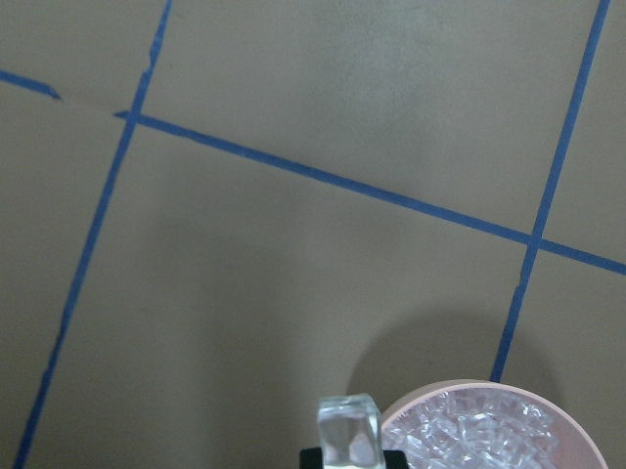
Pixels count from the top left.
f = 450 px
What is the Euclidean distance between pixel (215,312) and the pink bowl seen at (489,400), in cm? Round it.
About 25 cm
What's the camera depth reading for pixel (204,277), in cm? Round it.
About 43 cm
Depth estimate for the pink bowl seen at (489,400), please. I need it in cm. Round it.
About 37 cm
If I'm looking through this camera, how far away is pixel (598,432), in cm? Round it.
About 43 cm
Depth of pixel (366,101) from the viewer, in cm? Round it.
About 44 cm
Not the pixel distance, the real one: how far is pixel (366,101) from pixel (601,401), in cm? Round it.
About 36 cm
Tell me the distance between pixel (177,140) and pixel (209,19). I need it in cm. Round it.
About 12 cm
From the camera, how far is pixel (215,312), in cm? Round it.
About 43 cm
